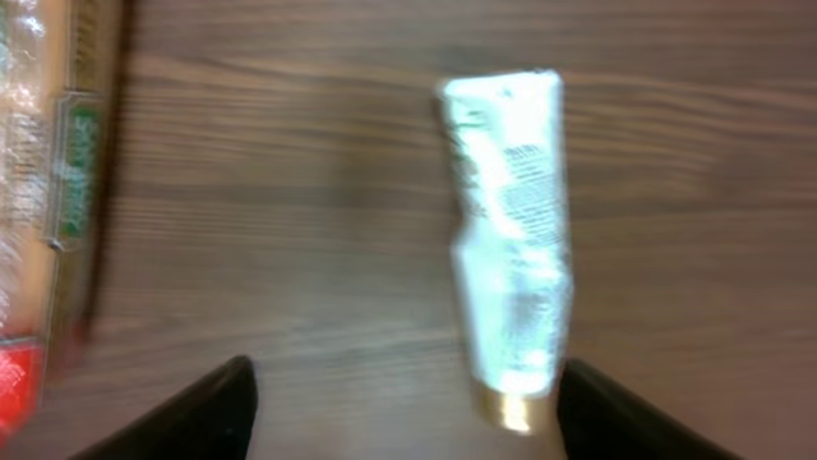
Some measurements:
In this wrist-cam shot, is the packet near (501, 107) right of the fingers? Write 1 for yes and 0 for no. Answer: 1
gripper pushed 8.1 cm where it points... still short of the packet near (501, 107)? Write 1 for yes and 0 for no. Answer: 1
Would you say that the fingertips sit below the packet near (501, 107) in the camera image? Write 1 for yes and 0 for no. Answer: 1.
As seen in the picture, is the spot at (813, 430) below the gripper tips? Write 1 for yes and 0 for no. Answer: 1.
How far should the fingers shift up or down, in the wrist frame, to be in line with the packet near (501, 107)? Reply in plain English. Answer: I'd say 3.6 cm up.
